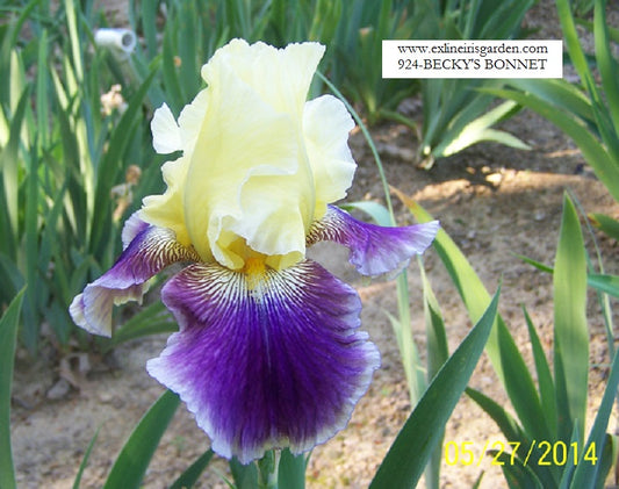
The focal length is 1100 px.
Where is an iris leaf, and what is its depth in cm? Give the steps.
Position in the image: (571, 324)
Edges: (567, 196), (567, 440)
Span in pixels = 440 - 196 = 244 px
True span ≈ 14.2 cm
Depth = focal length · true span / span in pixels = 1100 · 14.2 / 244 = 64.0 cm
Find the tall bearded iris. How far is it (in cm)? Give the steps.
Position in the image: (254, 256)
Edges: (251, 47), (261, 454)
Span in pixels = √((261 - 251)² + (454 - 47)²) = 407 px
True span ≈ 16.7 cm
Depth = focal length · true span / span in pixels = 1100 · 16.7 / 407 = 45.1 cm
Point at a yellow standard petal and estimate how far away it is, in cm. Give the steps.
Position in the image: (253, 158)
Edges: (216, 260), (295, 44)
Span in pixels = √((295 - 216)² + (260 - 44)²) = 230 px
True span ≈ 9.5 cm
Depth = focal length · true span / span in pixels = 1100 · 9.5 / 230 = 45.4 cm
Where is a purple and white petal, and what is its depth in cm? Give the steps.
Position in the image: (265, 356)
Edges: (172, 335), (369, 381)
Span in pixels = √((369 - 172)² + (381 - 335)²) = 202 px
True span ≈ 8.0 cm
Depth = focal length · true span / span in pixels = 1100 · 8.0 / 202 = 43.6 cm
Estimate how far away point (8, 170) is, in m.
0.844
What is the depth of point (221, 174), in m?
0.454
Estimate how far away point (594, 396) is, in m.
0.854
